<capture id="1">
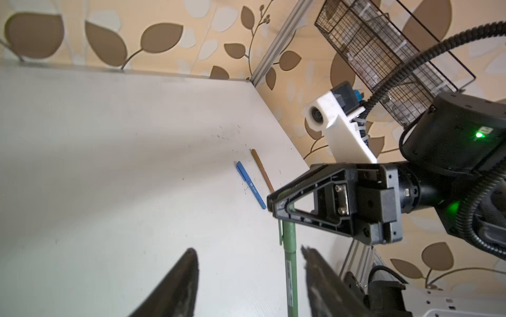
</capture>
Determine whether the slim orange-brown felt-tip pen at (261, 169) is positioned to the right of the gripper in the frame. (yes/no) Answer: yes
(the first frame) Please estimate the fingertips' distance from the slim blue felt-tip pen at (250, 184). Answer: 377mm
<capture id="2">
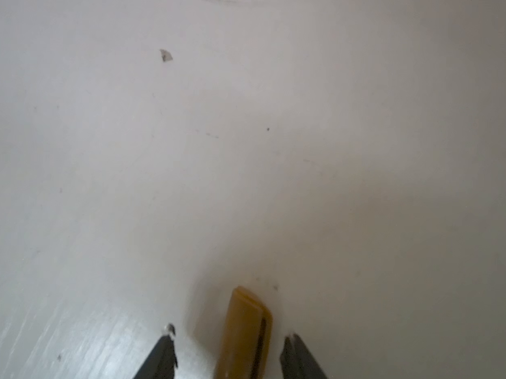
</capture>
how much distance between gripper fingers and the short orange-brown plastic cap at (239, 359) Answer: 7mm
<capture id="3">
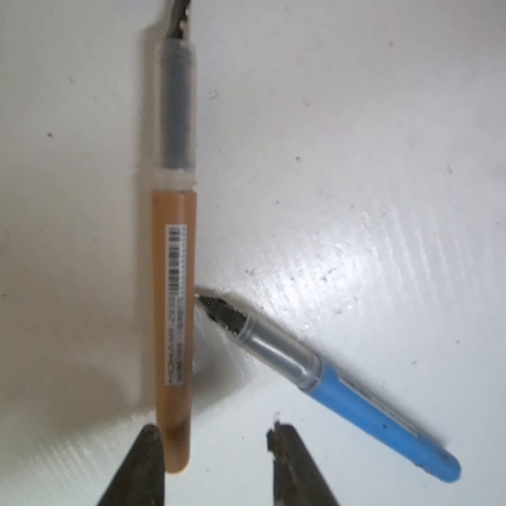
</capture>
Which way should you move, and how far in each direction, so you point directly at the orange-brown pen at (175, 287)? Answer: left: 12mm, then up: 35mm
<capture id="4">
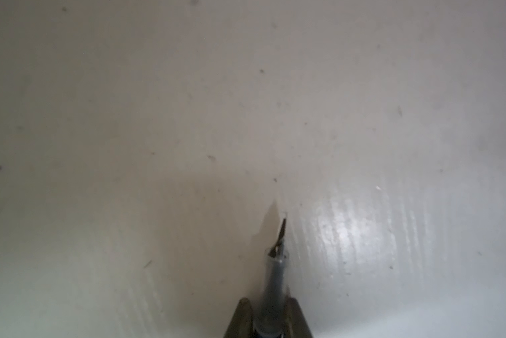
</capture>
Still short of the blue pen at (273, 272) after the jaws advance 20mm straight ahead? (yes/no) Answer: no
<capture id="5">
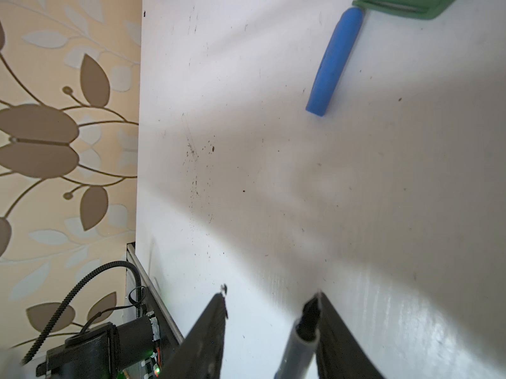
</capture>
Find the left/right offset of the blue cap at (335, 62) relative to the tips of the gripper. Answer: right: 43mm
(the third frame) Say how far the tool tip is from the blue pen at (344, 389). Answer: 44mm
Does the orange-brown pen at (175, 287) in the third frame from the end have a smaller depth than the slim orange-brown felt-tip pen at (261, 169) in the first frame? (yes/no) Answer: yes
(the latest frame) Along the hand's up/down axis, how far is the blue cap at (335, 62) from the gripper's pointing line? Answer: up: 92mm
